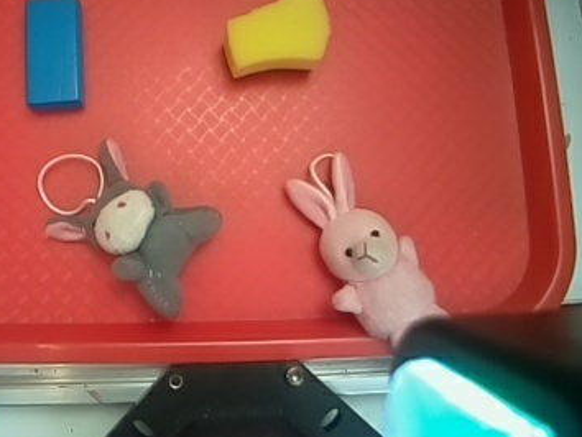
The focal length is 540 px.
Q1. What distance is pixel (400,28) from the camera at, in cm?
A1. 32.5 cm

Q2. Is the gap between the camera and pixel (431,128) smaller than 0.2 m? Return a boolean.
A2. false

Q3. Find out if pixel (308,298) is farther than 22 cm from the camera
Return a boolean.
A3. true

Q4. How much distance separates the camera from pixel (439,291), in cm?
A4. 31.7 cm

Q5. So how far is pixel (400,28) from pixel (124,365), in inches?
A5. 9.8 in

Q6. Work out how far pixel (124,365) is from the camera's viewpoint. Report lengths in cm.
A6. 28.9 cm

